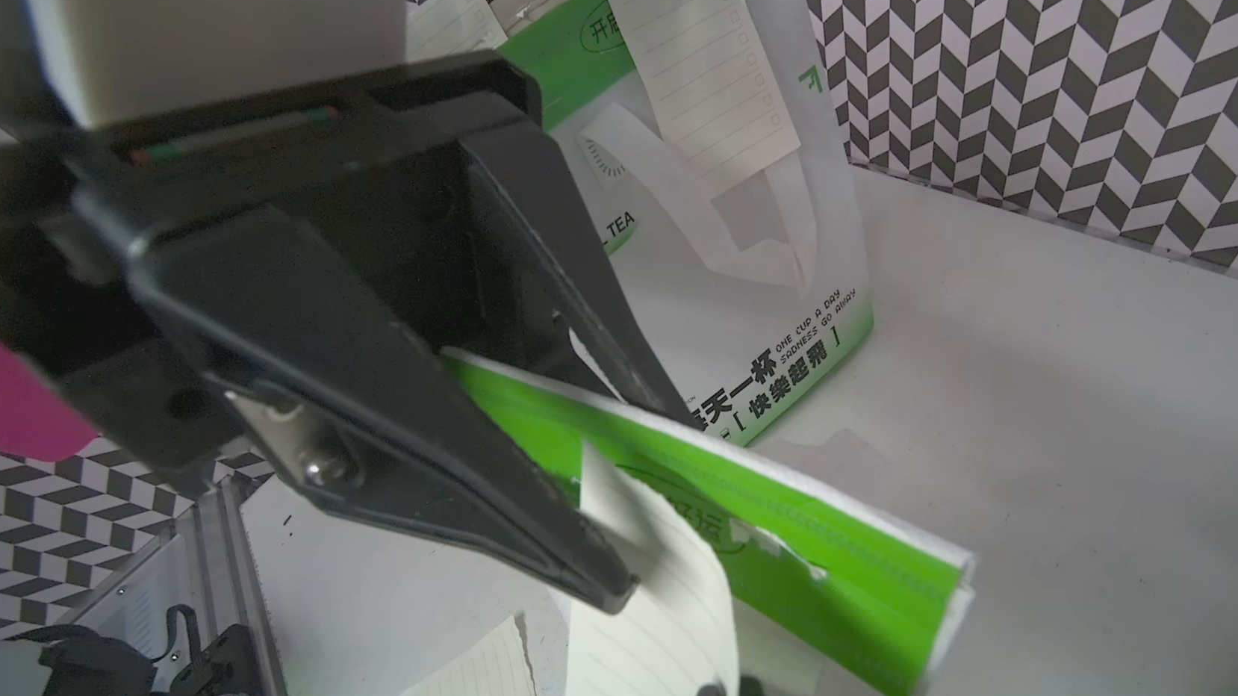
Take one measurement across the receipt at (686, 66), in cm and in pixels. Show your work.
True size ~ 6.3 cm
Edges: (644, 83), (760, 38)
Size in pixels = sqrt((760 - 644)**2 + (83 - 38)**2) = 124 px
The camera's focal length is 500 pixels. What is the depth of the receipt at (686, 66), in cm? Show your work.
Depth = focal length * true size / size in pixels = 500 * 6.3 / 124 = 25.4 cm
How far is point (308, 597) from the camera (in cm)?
44.8
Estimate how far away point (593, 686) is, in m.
0.134
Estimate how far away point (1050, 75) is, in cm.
36.1
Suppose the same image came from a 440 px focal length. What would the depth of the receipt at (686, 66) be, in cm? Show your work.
Depth = focal length * true size / size in pixels = 440 * 6.3 / 124 = 22.4 cm
